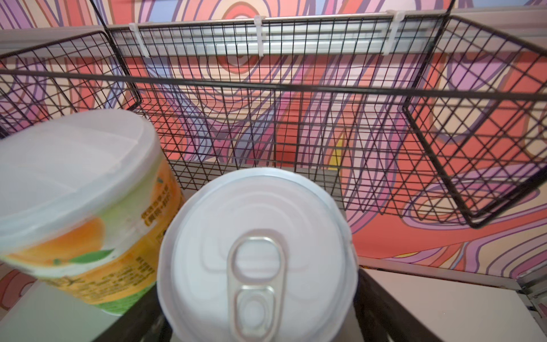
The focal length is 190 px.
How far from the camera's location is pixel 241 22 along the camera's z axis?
206mm

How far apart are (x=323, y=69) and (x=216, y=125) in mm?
193

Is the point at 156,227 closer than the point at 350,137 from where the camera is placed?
Yes

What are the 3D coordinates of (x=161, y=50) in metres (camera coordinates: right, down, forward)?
(-0.126, -0.141, 0.241)

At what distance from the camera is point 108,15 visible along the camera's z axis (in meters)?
0.269

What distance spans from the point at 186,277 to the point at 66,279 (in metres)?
0.055

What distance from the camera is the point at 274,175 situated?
9.9cm

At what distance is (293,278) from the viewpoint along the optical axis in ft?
0.221

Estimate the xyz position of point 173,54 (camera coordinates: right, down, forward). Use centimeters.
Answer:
(-11.2, -13.6, 24.2)

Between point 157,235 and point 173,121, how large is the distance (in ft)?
0.975

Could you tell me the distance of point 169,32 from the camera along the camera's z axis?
0.225 meters

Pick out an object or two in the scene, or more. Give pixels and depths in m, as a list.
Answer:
- pull-tab can [257, 251]: 0.075 m

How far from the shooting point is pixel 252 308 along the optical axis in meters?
0.062

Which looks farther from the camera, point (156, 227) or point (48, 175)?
point (156, 227)

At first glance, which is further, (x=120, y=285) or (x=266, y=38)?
(x=266, y=38)

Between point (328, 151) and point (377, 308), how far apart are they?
0.931 ft

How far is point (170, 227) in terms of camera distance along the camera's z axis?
0.083 m

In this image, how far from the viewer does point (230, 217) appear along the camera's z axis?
0.086 metres
